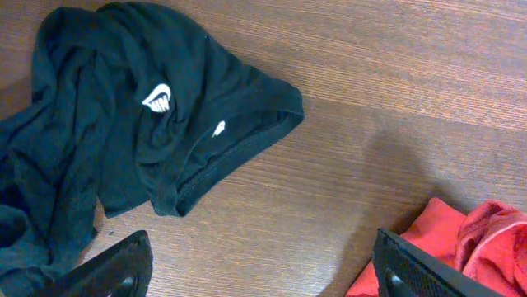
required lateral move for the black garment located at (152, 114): left
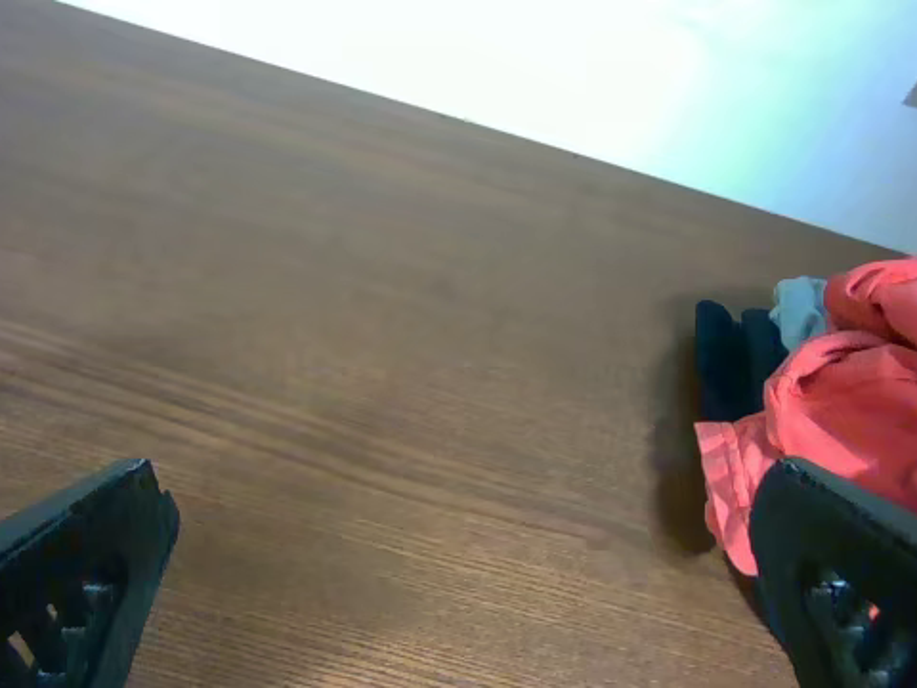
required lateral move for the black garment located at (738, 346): right
